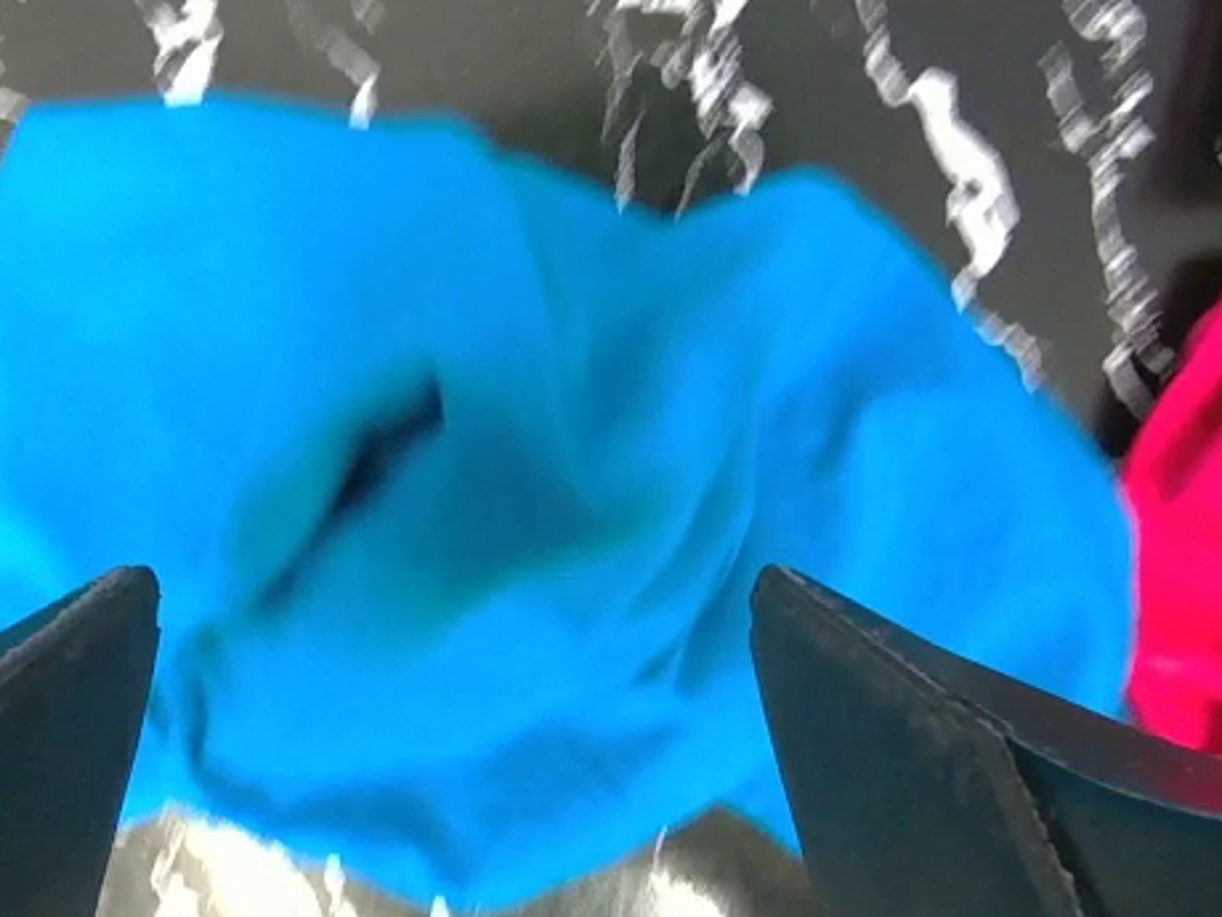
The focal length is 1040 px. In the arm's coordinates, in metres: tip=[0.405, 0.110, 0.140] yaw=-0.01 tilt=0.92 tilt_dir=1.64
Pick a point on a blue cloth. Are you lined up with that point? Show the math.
Blue cloth: at (455, 663)
Where the gripper would land if it went straight down: (508, 556)
Gap right in the image: about -0.007 m
Gap up in the image: about -0.018 m
Image right, in the arm's axes = (cos(yaw), sin(yaw)) = (cos(-0.01), sin(-0.01)) = (1.000, -0.010)
Image up, in the arm's axes = (-sin(yaw), cos(yaw)) = (0.010, 1.000)
Move = gap right * image right + gap up * image up = -0.007 * (1.000, -0.010) + (-0.018) * (0.010, 1.000) = (-0.007, -0.018) m
Target = tip + move = (0.405, 0.110) + (-0.007, -0.018) = (0.398, 0.092) m
Distance to move = sqrt((-0.007)^2 + (-0.018)^2) = 0.019 m
Lined up (within 0.02 m)? 0.019 < 0.02, so yes
